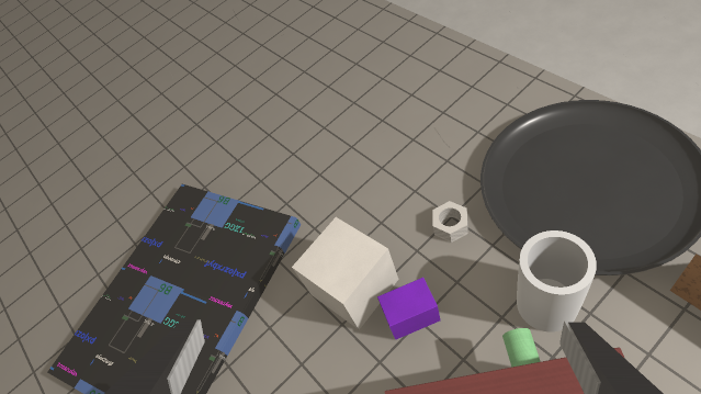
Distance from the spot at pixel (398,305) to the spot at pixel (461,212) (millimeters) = 92
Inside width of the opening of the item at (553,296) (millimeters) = 33
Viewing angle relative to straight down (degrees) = 37
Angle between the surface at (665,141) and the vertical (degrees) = 65
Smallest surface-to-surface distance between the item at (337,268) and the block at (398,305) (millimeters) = 6
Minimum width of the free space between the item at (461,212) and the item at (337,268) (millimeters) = 46
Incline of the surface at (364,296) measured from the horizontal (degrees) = 90
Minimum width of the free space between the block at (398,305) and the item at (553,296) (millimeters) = 52
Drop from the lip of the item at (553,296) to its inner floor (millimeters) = 57
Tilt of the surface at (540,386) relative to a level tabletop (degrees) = 0
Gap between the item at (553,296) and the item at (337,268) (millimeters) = 84
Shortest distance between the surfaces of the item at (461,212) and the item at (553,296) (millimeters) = 56
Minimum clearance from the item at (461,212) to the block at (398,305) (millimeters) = 45
